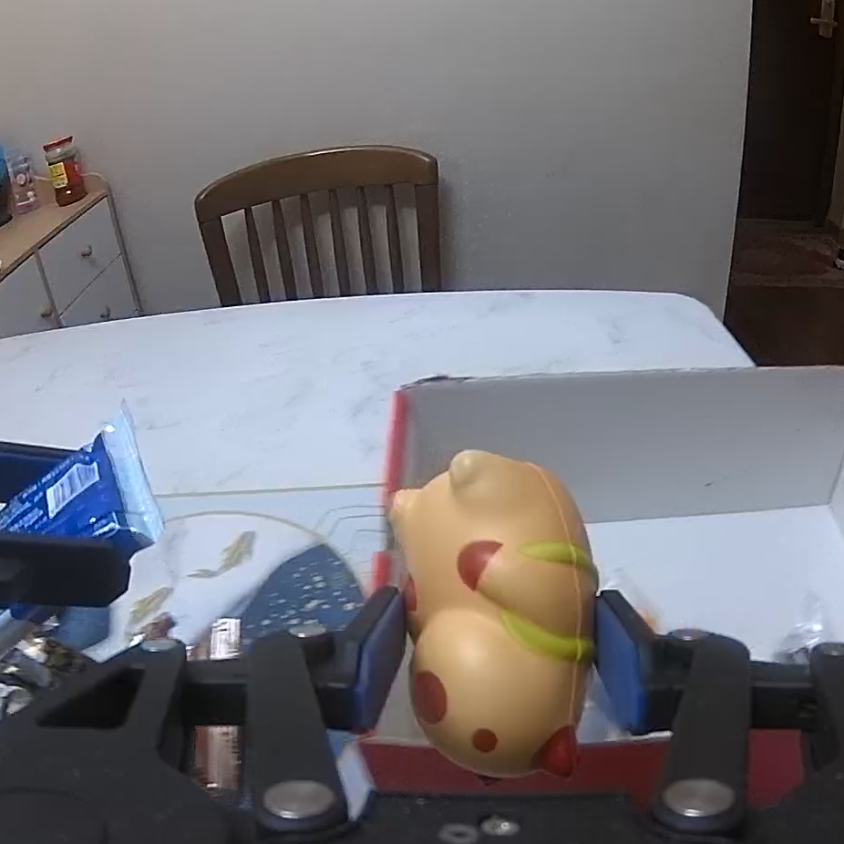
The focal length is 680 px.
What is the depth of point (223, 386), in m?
0.575
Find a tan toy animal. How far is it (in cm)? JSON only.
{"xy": [494, 540], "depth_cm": 13.9}
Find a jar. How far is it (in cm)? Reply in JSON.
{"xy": [63, 161], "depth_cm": 105.0}
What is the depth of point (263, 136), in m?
1.143
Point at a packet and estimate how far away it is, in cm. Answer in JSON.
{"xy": [94, 495], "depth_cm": 15.4}
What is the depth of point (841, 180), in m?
2.693
